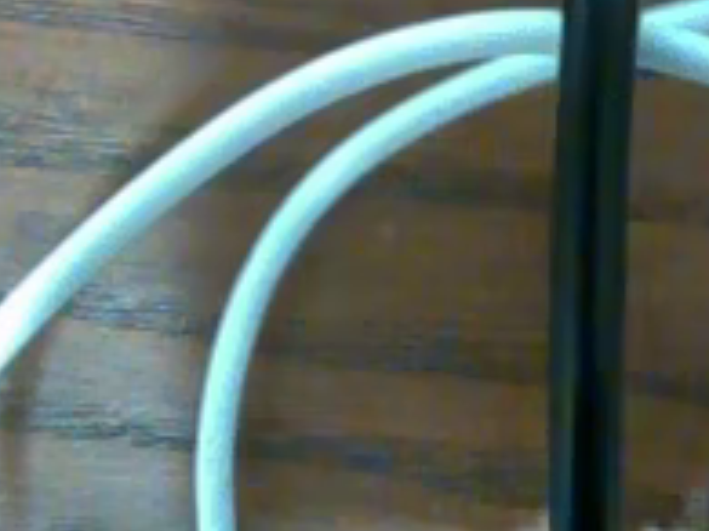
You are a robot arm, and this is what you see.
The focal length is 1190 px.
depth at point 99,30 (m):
0.10
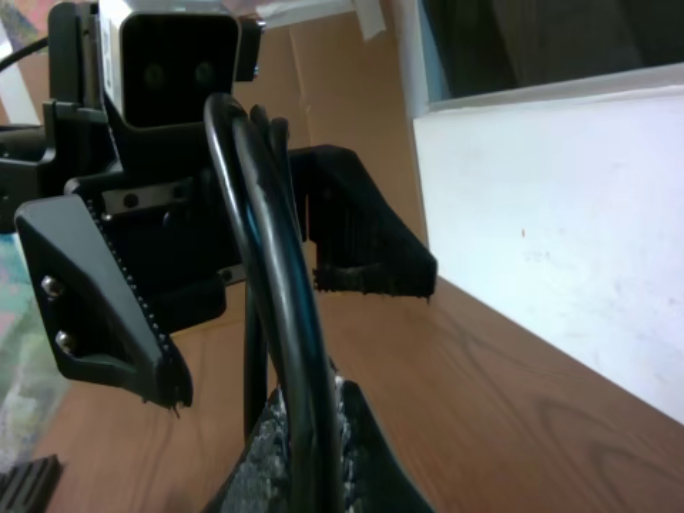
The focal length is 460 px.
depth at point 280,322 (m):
0.08
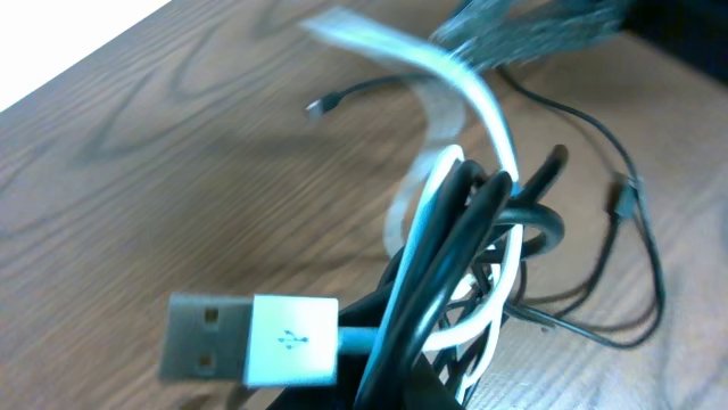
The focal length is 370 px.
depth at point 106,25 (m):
0.36
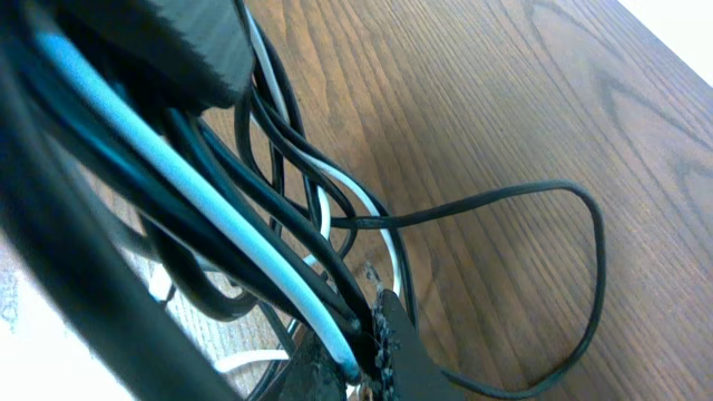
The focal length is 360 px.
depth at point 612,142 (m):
0.28
